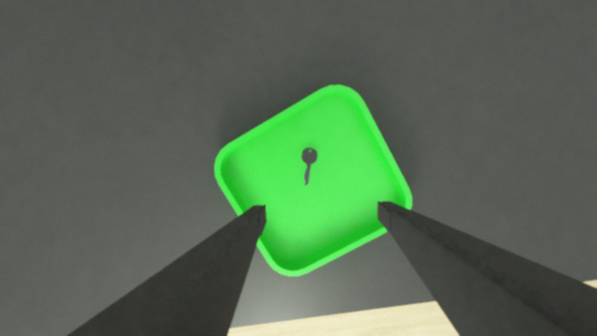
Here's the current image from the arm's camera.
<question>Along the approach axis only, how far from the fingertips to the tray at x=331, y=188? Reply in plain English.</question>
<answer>Estimated 17.9 cm.</answer>
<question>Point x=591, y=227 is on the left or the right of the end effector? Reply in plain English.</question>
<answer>Right, as far as I can tell.</answer>
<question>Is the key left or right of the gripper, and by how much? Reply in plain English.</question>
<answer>Around 0.3 cm to the left.</answer>
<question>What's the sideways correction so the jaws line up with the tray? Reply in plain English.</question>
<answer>2.8 cm to the right, approximately.</answer>
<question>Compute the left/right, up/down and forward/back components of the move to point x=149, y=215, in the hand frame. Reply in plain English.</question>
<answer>The fingertips need to go 23.6 cm to the left, 7.3 cm down and 18.3 cm forward.</answer>
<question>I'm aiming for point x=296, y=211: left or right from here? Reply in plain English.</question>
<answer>Left, as far as I can tell.</answer>
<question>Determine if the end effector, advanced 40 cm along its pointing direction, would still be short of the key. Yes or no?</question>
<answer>no</answer>
